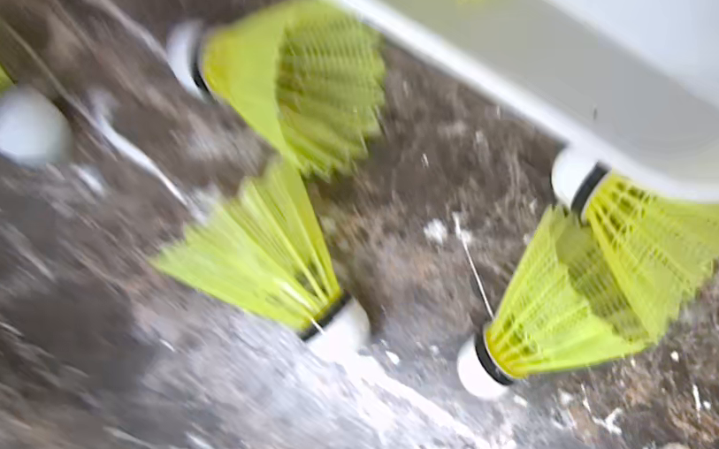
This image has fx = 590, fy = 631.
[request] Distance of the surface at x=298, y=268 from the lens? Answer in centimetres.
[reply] 25.6 centimetres.
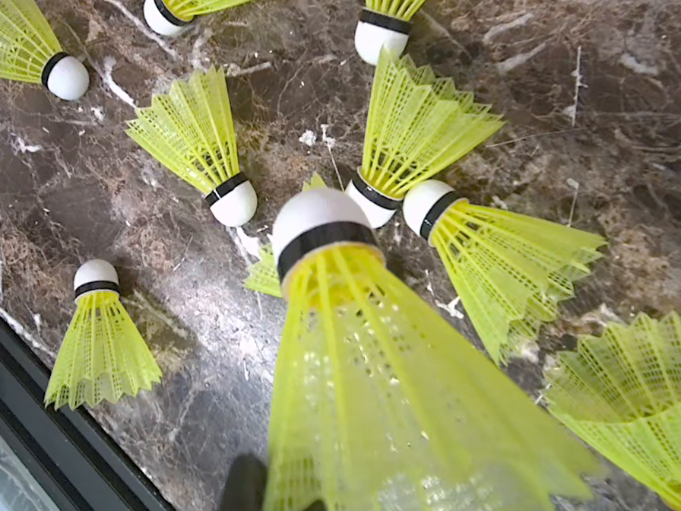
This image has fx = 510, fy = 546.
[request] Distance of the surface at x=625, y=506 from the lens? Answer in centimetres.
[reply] 25.5 centimetres.
